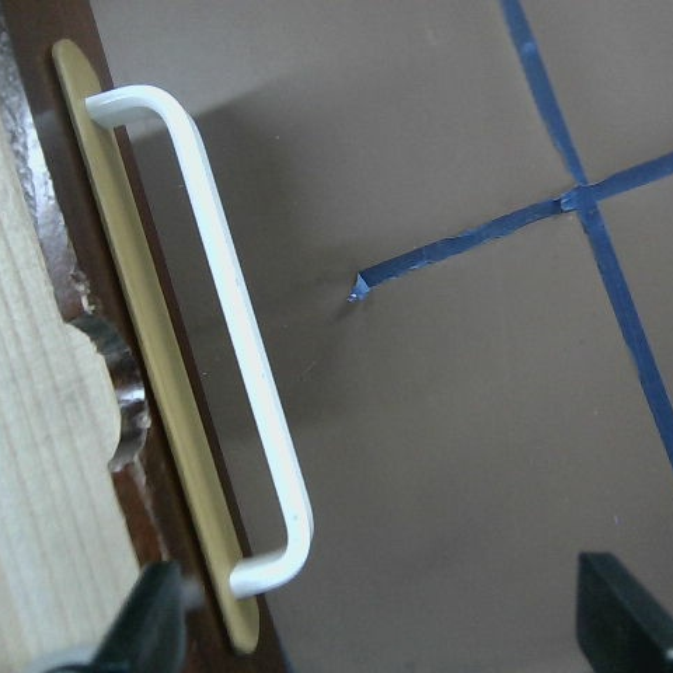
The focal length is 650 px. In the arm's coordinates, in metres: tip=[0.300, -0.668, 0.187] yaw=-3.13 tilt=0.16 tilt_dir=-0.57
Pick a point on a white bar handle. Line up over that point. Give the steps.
White bar handle: at (260, 574)
Going straight down, the gripper lands at: (400, 440)
Offset right in the picture ≈ -0.040 m
Offset up in the picture ≈ -0.018 m
Picture right, in the arm's axes = (cos(yaw), sin(yaw)) = (cos(-3.13), sin(-3.13)) = (-1.000, -0.012)
Picture up, in the arm's axes = (-sin(yaw), cos(yaw)) = (0.012, -1.000)
Move = offset right · picture right + offset up · picture up = -0.040 · (-1.000, -0.012) + (-0.018) · (0.012, -1.000) = (0.040, 0.018) m
Goal = tip + move = (0.300, -0.668) + (0.040, 0.018) = (0.340, -0.650) m
Length of the move = √(0.040² + 0.018²) = 0.044 m
Lined up to begin with (within 0.02 m)? 0.044 ≥ 0.02, so no
